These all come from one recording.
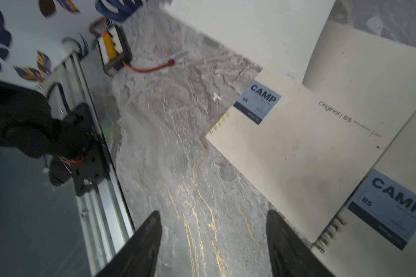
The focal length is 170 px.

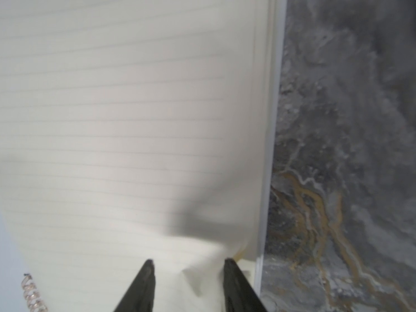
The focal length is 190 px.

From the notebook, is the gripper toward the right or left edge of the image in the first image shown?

left

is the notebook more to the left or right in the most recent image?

left

